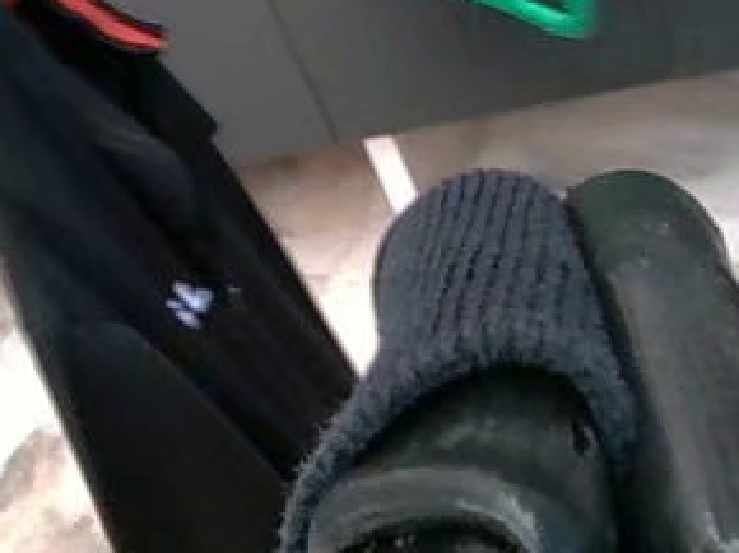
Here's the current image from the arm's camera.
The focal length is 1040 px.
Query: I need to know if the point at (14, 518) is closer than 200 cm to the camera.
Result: Yes
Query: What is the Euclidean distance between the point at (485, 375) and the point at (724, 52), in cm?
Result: 98.7 cm
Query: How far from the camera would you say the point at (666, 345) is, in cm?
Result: 6.8 cm
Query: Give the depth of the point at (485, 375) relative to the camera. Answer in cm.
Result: 6.3 cm
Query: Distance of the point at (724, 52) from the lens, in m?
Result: 0.963 m
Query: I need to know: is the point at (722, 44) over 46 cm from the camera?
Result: Yes
